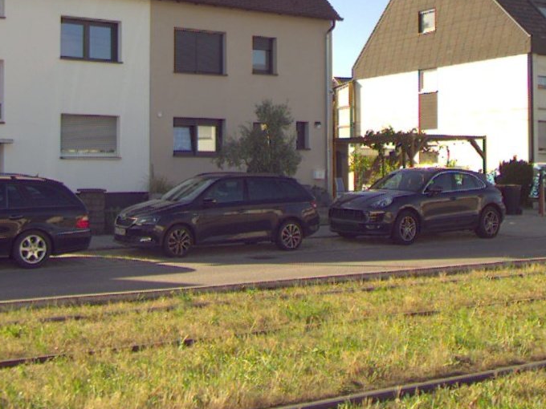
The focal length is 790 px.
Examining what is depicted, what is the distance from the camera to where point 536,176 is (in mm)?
30228

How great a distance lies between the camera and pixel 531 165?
99.1ft

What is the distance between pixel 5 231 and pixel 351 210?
767 cm

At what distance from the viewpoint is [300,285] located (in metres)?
9.00

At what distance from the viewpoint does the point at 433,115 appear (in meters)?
38.7

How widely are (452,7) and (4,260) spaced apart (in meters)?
29.4

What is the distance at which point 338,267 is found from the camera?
11913 millimetres

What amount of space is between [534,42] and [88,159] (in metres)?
20.9

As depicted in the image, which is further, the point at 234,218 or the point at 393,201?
the point at 393,201

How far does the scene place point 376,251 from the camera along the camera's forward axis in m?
14.5

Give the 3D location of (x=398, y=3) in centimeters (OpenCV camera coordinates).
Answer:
(631, -985, 4042)

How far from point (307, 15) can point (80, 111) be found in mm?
9062

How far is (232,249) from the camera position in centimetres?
1484

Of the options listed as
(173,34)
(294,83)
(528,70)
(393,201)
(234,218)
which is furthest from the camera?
(528,70)

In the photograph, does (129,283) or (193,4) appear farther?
(193,4)

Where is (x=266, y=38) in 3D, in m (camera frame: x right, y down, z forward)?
(-0.25, -5.53, 27.07)

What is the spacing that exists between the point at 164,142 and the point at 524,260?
48.2 feet

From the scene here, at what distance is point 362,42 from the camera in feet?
140

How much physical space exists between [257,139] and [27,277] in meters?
11.8

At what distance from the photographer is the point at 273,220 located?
610 inches

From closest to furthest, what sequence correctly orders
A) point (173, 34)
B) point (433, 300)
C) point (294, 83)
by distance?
point (433, 300)
point (173, 34)
point (294, 83)

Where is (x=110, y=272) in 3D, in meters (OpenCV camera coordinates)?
(-2.36, 0.94, 11.33)

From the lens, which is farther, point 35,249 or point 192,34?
point 192,34
